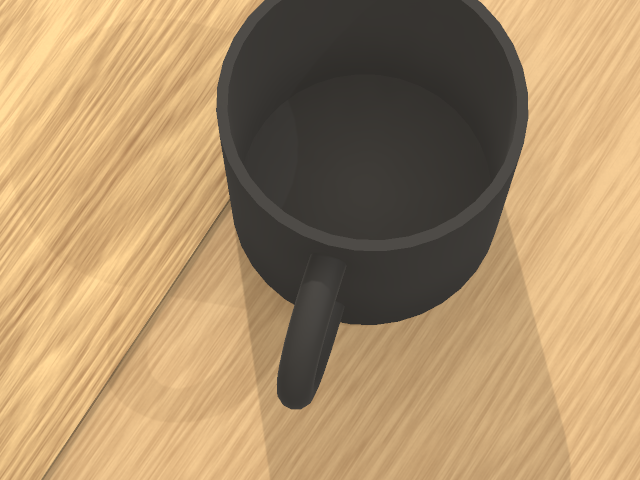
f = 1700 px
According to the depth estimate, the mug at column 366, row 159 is 51.9 centimeters from the camera.
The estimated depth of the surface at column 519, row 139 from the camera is 44.4 centimeters.
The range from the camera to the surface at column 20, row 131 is 52.6 centimeters.
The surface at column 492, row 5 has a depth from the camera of 54.1 centimeters.
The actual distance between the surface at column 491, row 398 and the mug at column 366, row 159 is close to 8.2 centimeters.
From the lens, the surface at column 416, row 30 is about 48.9 centimeters away.
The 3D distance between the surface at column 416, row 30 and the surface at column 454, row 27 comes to 1.8 centimeters.
